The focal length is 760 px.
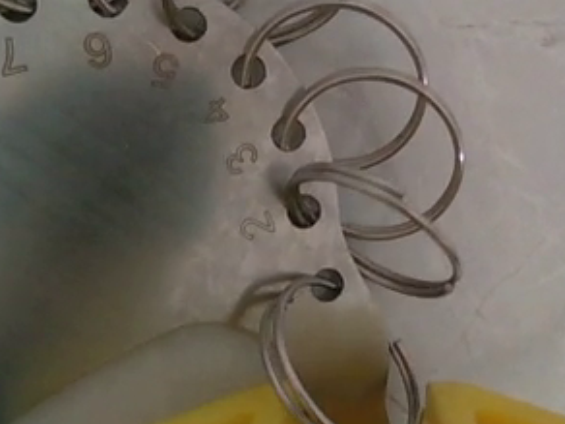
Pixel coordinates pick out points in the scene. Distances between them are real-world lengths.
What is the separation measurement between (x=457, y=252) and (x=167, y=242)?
40 mm

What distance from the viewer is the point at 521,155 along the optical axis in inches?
4.17

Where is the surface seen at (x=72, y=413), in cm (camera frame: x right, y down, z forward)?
(-2.2, 2.1, 8.4)

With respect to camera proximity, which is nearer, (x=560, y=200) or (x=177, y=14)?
(x=177, y=14)

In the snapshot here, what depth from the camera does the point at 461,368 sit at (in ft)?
0.343

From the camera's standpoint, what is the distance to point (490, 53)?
10.4 centimetres

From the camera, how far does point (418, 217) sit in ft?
0.334

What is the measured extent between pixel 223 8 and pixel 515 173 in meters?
0.048

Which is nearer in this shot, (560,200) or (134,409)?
(134,409)

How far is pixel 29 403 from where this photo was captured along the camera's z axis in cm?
8.7

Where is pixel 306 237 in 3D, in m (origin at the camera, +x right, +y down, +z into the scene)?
(0.003, 0.003, 0.090)

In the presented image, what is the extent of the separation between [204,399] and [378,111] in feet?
0.138

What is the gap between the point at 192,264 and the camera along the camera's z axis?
0.089m

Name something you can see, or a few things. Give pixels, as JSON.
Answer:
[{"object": "keyring", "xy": [18, 4]}]

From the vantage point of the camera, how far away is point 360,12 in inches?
3.89

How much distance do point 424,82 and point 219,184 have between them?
0.032 metres

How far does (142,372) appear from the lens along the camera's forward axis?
86 millimetres
